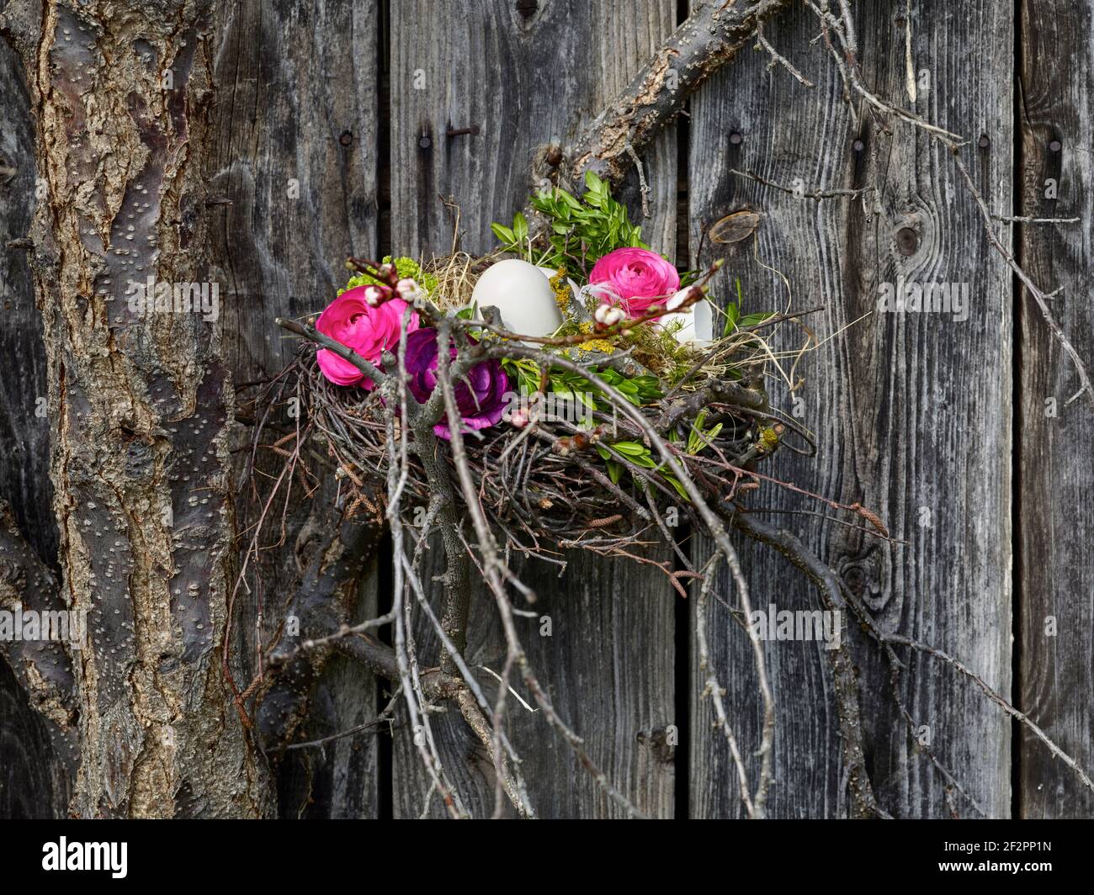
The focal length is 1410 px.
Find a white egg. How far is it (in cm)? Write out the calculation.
Location: (518, 297)
Opposite edges: (485, 272), (559, 326)
Span in pixels = √((559 − 485)² + (326 − 272)²) = 92 px
True span ≈ 5.1 cm
Depth = focal length × true span / span in pixels = 1410 × 5.1 / 92 = 78.2 cm
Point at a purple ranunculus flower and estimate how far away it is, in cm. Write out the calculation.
Location: (467, 389)
Opposite edges: (407, 349), (502, 414)
Span in pixels = √((502 − 407)² + (414 − 349)²) = 115 px
True span ≈ 6.1 cm
Depth = focal length × true span / span in pixels = 1410 × 6.1 / 115 = 74.8 cm
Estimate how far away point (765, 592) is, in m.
0.90
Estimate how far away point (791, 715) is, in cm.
90.1
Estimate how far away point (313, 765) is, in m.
0.90
